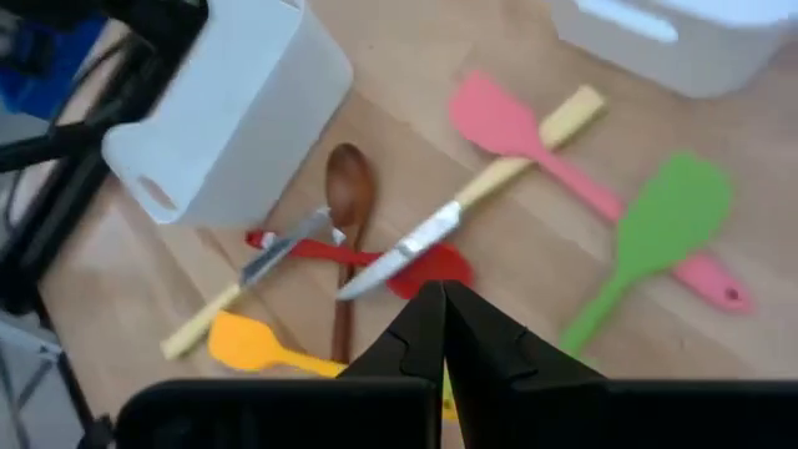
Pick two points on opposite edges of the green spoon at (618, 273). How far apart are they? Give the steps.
Real size ≈ 12.4 cm
Endpoints: (562, 334), (717, 168)
Size in pixels = √((717 - 562)² + (334 - 168)²) = 227 px
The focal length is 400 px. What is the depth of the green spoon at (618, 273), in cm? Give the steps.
Distance from the camera = focal length × real size / size in pixels = 400 × 12.4 / 227 = 21.9 cm
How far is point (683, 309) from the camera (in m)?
0.224
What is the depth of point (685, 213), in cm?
21.5
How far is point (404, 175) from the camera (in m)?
0.315
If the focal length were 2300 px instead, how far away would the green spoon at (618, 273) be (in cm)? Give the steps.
Distance from the camera = focal length × real size / size in pixels = 2300 × 12.4 / 227 = 125.6 cm
